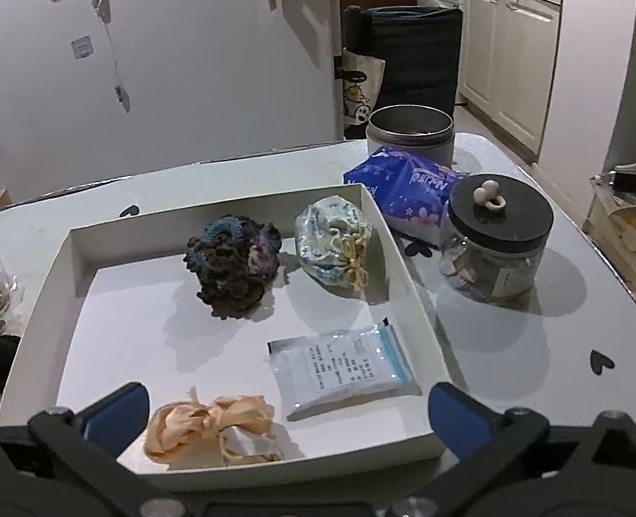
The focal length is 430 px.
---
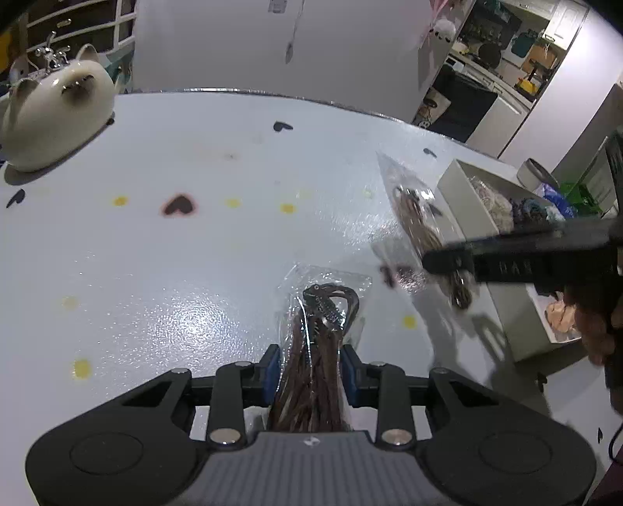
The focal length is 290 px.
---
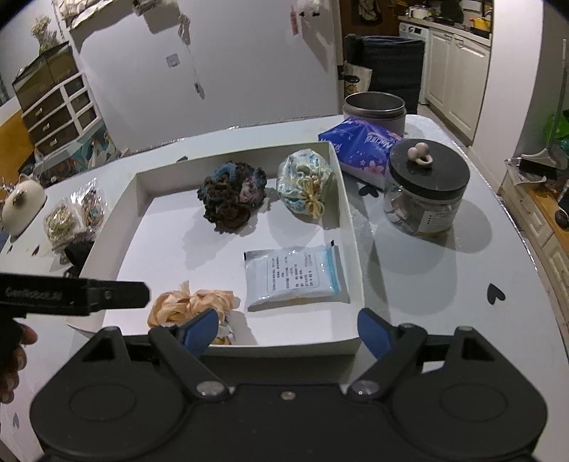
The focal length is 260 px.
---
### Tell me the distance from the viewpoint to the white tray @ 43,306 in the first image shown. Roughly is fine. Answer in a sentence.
It's roughly 34 cm from the lens.

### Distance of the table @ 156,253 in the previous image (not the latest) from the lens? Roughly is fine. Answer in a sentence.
The camera is 21 cm from the table @ 156,253 in the previous image (not the latest).

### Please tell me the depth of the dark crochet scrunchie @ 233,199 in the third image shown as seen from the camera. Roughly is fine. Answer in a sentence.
That's 31 cm.

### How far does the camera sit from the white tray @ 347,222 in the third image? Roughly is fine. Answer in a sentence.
Its depth is about 26 cm.

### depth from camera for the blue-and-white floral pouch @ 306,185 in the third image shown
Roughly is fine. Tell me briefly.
29 cm.

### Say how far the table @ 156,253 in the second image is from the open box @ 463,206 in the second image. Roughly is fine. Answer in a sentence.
They're about 35 cm apart.

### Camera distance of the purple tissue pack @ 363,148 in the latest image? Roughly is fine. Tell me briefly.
Around 33 cm.

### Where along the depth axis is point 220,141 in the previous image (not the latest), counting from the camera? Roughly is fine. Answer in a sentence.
Point 220,141 in the previous image (not the latest) sits about 30 cm away.

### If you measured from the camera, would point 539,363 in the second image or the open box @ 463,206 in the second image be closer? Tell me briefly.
Point 539,363 in the second image, it seems.

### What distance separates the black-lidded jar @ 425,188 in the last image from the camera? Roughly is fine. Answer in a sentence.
That's 24 cm.

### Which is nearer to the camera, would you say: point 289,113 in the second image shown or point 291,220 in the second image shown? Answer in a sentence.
It's point 291,220 in the second image shown.

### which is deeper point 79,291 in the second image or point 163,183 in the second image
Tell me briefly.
Looks like point 163,183 in the second image.

